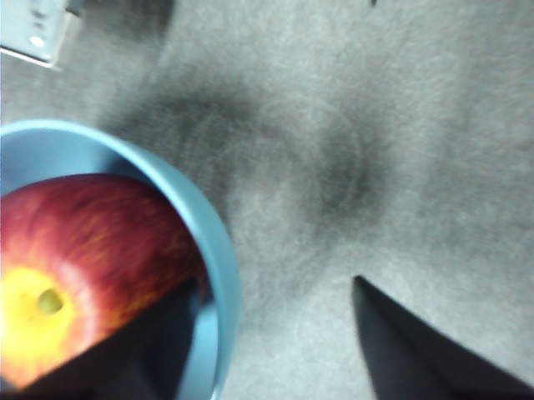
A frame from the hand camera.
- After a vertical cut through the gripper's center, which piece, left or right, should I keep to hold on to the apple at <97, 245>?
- Left
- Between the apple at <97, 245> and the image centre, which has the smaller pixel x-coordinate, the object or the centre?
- The object
